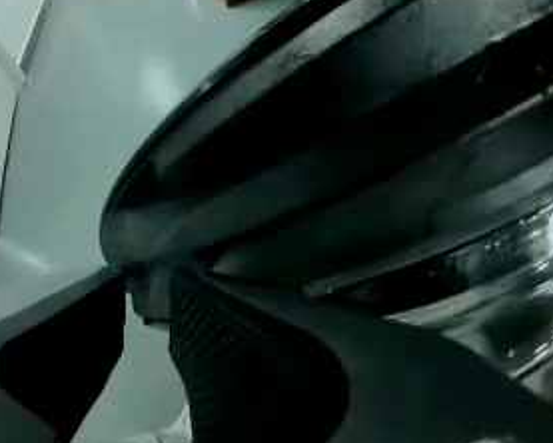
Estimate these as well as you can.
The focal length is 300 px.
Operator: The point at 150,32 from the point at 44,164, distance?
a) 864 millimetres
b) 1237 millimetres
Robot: a) 864 millimetres
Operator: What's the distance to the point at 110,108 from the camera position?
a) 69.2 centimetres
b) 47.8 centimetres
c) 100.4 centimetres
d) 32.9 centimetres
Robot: c) 100.4 centimetres
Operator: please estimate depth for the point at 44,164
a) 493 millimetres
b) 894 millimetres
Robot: b) 894 millimetres
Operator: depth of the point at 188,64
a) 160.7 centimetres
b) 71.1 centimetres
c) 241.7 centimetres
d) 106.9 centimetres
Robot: d) 106.9 centimetres
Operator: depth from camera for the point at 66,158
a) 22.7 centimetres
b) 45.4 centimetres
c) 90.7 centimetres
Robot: c) 90.7 centimetres
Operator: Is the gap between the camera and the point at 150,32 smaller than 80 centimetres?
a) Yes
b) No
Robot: b) No
